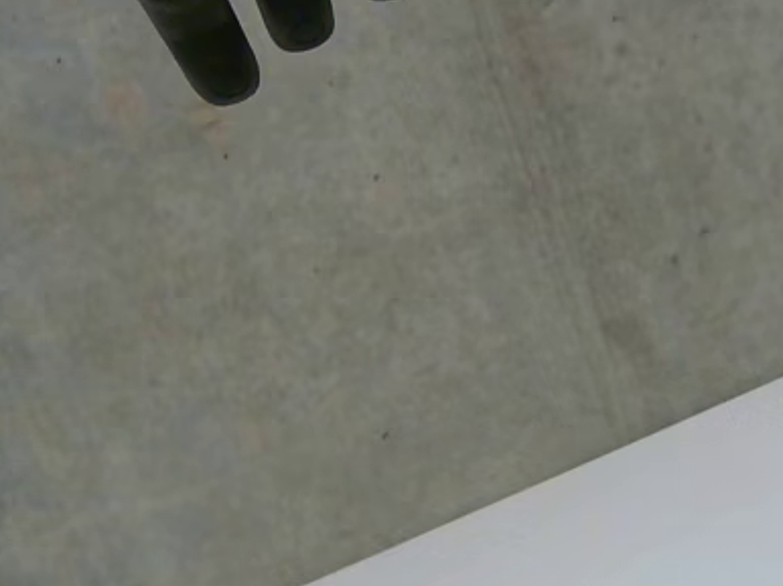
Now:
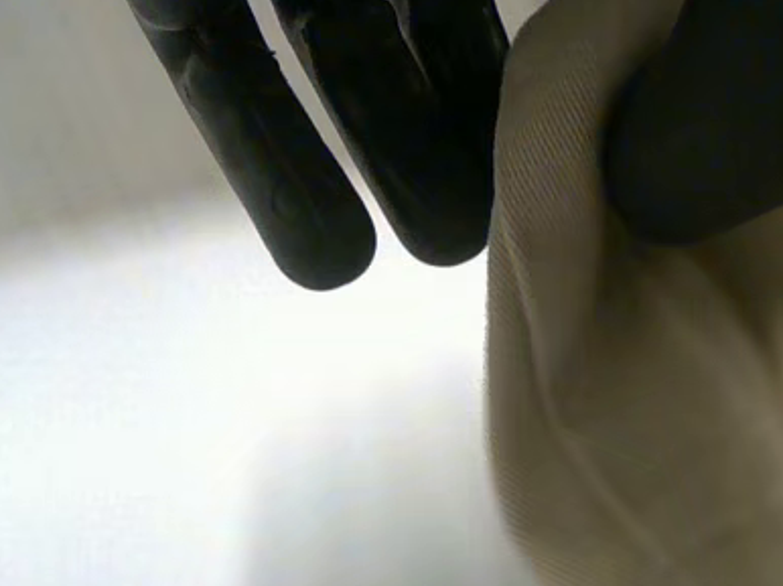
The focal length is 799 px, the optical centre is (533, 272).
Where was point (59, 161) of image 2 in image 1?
[214, 527]
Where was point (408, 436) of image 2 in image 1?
out of view
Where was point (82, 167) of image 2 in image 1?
[233, 529]
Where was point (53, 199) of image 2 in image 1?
[210, 562]
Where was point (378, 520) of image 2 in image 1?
out of view
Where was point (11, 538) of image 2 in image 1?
out of view
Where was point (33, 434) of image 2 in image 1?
out of view
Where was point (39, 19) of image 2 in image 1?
[195, 413]
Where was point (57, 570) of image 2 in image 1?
out of view
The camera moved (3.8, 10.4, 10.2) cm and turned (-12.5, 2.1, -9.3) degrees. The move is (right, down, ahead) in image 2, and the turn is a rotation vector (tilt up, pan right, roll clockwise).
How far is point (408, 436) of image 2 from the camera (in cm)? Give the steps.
Same point in image 1: out of view, so can't triangulate
Estimated depth: about 37.6 cm
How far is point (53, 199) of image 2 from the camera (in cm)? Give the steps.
Same point in image 1: (210, 562)
Lens distortion: small
With the camera's turn undone = (210, 562) rotated by (12.5, -2.1, 9.3) degrees = (163, 325)
Disparity in y = 325 - 199 = 126 px
Pixels from centre = 325 - 272 = 53 px
Depth = (focal length * move down - pixels from centre * move ahead) / disparity = (799 * 10.4 - 53 * 10.2) / 126 = (8309.6 - 540.6) / 126 = 7769 / 126 = 61.7 cm
